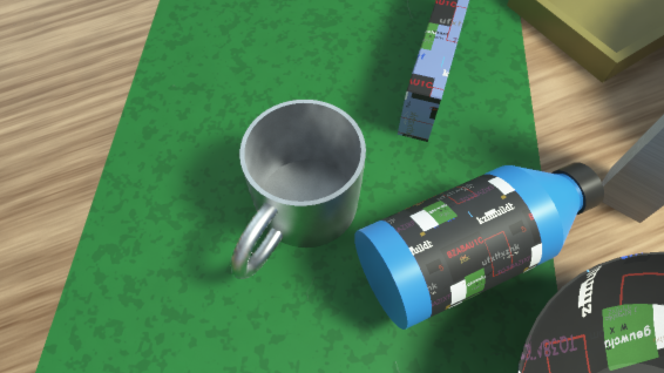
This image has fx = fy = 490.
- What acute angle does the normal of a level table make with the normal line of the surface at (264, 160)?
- 88°
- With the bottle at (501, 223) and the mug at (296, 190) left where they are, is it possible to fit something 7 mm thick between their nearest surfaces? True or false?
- True
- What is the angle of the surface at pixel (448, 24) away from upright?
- 90°
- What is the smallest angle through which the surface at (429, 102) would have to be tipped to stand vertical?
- 1°
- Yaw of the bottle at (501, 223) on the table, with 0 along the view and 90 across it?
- 63°
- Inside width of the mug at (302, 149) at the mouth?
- 69 mm
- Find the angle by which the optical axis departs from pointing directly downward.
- 29°
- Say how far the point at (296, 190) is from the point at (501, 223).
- 140 mm
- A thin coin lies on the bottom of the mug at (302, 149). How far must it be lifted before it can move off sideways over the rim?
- 64 mm
